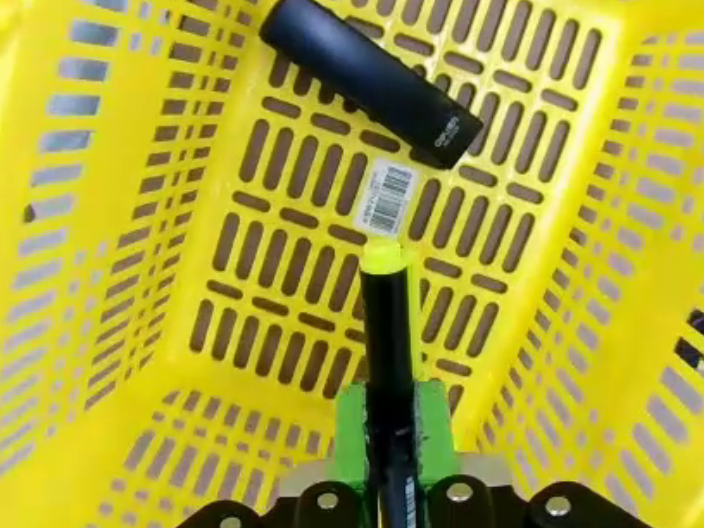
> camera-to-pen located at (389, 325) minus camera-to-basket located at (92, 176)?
-7.6 centimeters
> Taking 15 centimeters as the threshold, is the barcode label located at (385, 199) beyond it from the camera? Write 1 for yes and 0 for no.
1
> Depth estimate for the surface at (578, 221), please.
31.0 centimeters
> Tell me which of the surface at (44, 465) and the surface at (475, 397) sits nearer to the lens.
the surface at (44, 465)
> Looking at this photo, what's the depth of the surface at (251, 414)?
34.8 centimeters
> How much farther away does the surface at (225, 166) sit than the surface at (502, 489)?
22.2 centimeters
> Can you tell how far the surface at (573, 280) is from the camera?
29.8 centimeters
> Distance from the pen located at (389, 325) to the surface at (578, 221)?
21.0 centimeters
